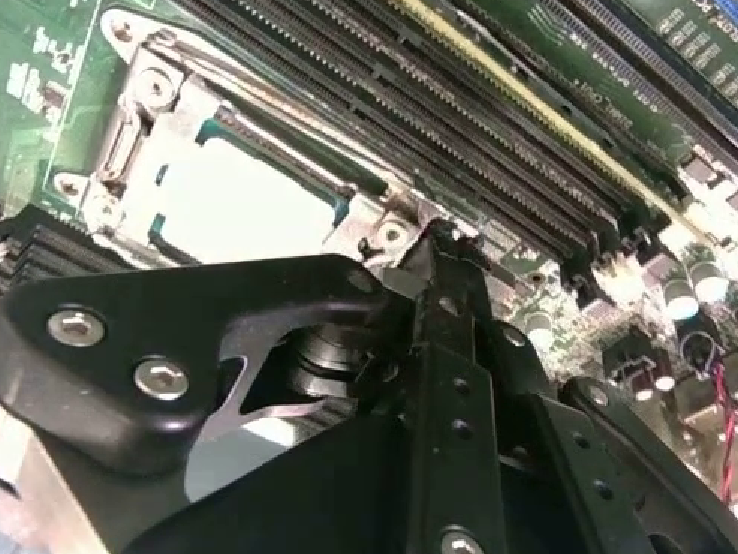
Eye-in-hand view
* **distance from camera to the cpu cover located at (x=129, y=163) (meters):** 0.162
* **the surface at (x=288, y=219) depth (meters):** 0.164
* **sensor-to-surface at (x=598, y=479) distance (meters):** 0.080
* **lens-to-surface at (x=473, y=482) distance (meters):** 0.071
